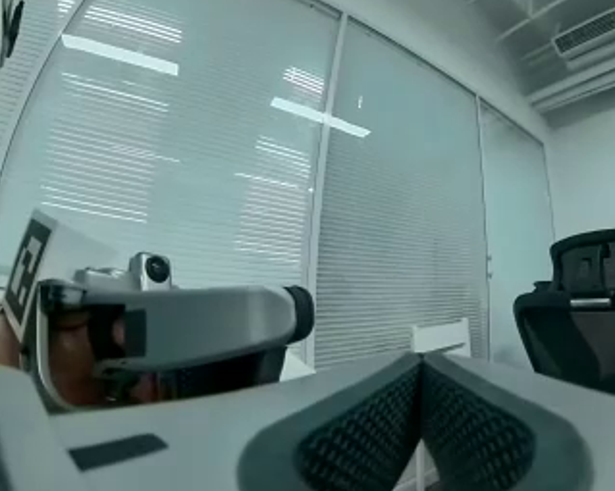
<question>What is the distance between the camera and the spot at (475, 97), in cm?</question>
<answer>164.8 centimeters</answer>
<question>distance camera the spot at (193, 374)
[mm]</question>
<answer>150 millimeters</answer>
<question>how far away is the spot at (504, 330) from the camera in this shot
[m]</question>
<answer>1.504 meters</answer>
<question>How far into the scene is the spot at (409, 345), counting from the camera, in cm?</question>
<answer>125.1 centimeters</answer>
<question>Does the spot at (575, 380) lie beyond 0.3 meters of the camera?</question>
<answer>yes</answer>
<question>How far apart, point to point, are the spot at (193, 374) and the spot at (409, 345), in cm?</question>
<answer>127.2 centimeters</answer>
